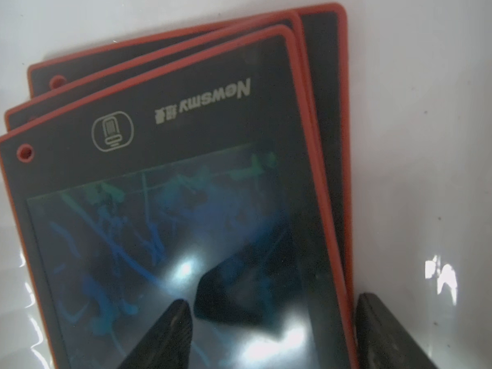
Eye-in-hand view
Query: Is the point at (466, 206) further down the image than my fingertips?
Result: No.
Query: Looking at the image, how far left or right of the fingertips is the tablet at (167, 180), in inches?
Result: It comes to 1.1 in left.
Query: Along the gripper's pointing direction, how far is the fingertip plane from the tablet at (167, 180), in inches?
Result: 0.7 in along the approach axis.
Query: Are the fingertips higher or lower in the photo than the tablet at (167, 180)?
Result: The fingertips are lower in the photo.
